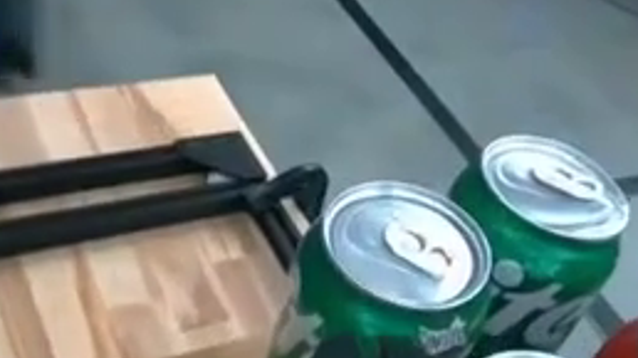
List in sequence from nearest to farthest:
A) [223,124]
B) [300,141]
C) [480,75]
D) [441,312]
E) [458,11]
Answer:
[441,312]
[223,124]
[300,141]
[480,75]
[458,11]

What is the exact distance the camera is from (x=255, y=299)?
0.60 m

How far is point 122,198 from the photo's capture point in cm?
64.8

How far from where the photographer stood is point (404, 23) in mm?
2668

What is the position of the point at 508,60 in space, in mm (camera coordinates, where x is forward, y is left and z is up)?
(2613, -603, 375)

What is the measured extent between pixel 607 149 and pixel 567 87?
30.2cm

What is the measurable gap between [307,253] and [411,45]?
2375 mm

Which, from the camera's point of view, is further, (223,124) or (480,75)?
(480,75)

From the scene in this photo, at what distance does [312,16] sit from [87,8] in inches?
27.06

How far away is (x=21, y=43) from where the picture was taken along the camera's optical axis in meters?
0.14

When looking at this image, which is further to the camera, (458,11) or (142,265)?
(458,11)

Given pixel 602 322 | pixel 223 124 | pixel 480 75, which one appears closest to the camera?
pixel 223 124

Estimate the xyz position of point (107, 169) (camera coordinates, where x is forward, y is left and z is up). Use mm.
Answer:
(649, 170, 7)

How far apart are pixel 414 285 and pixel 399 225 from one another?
0.02 meters

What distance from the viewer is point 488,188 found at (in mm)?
282

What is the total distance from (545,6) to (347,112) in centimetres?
110.1

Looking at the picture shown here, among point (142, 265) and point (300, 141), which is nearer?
point (142, 265)

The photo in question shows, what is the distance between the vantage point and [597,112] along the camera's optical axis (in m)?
2.48

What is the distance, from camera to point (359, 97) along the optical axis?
90.79 inches

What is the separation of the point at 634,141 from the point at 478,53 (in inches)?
21.95

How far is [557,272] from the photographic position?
0.27 m

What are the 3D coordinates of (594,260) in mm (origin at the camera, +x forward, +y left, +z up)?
(276, -94, -28)

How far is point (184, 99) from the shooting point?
76.1cm
